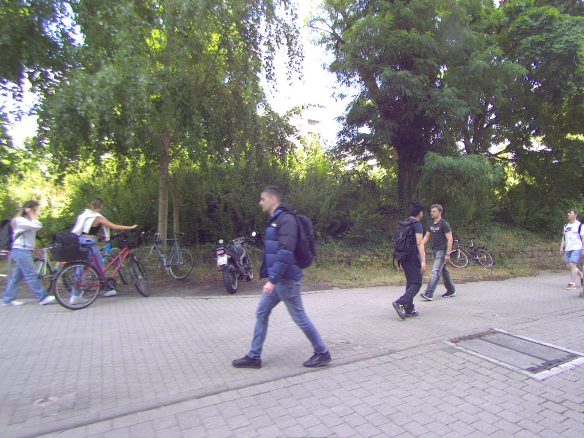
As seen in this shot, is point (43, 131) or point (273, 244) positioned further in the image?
point (43, 131)

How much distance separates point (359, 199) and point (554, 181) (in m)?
7.85

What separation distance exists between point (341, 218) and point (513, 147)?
8.78 meters

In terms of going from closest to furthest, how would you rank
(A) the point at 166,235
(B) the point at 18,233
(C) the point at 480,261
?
(B) the point at 18,233, (A) the point at 166,235, (C) the point at 480,261

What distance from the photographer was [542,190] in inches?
543

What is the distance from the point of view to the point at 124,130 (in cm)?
620

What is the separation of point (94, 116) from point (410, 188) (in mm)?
9488

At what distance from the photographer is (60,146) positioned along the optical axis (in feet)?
20.5

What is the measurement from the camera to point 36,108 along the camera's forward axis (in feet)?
21.8

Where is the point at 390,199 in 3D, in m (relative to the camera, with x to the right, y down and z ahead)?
(4.05, -0.76, 14.62)

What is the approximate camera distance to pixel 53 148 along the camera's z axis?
20.6 ft

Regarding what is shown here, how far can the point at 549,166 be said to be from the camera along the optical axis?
13481 millimetres

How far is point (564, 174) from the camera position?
1299 centimetres

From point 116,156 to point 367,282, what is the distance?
6142 mm

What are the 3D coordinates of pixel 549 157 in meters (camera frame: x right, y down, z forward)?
(9.80, -2.25, 13.10)

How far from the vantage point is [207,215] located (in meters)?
10.9

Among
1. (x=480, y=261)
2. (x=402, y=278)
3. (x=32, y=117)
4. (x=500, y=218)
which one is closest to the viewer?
(x=402, y=278)

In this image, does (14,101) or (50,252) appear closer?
(50,252)

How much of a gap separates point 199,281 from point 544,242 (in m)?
11.9

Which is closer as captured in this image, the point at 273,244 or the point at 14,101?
the point at 273,244

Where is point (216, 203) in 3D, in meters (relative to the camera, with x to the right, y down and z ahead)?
(-2.06, -0.42, 9.95)

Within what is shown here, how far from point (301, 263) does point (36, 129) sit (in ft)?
18.4

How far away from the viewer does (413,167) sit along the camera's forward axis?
10.9 meters
